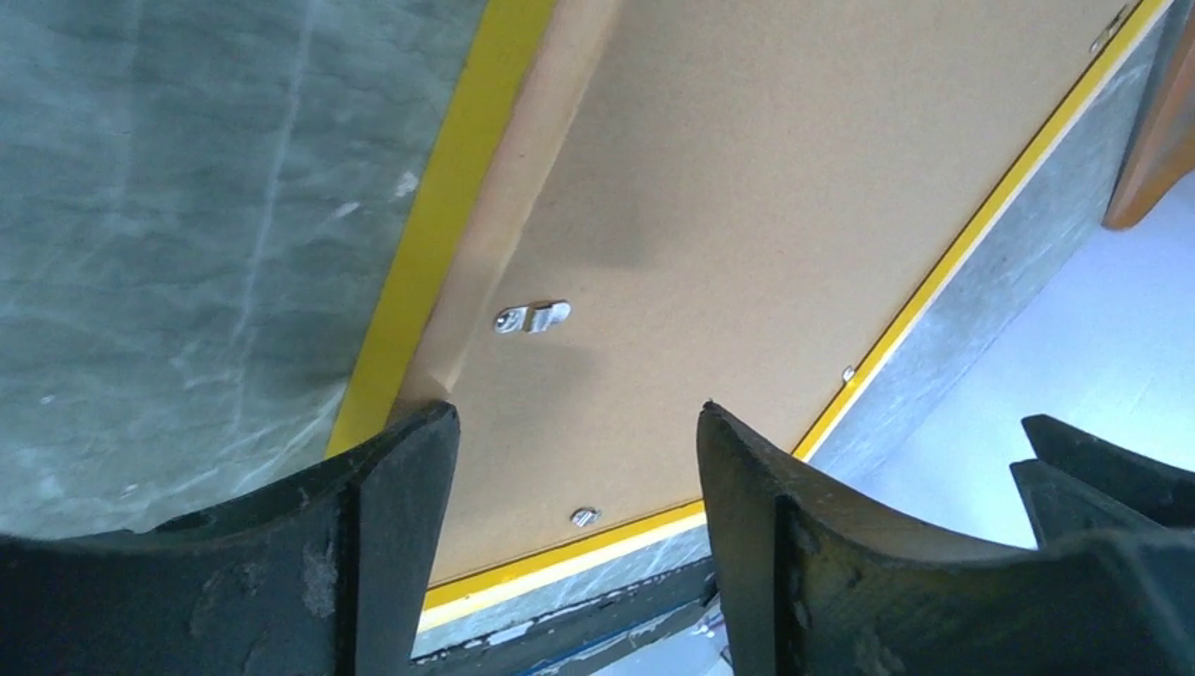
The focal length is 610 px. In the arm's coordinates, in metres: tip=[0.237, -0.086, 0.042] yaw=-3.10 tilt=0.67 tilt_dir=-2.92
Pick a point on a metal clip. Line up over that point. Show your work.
Metal clip: at (533, 318)
Going straight down, the gripper lands at: (506, 343)
Error right in the image ≈ 0.008 m
Error up in the image ≈ 0.006 m
Image right, in the arm's axes = (cos(yaw), sin(yaw)) = (cos(-3.10), sin(-3.10)) = (-0.999, -0.042)
Image up, in the arm's axes = (-sin(yaw), cos(yaw)) = (0.042, -0.999)
Move = error right × image right + error up × image up = 0.008 × (-0.999, -0.042) + 0.006 × (0.042, -0.999) = (-0.008, -0.006) m
Goal = tip + move = (0.237, -0.086) + (-0.008, -0.006) = (0.229, -0.092) m
Length of the move = √((-0.008)² + (-0.006)²) = 0.010 m
Lined up before the move (within 0.02 m)? 0.010 < 0.02, so yes
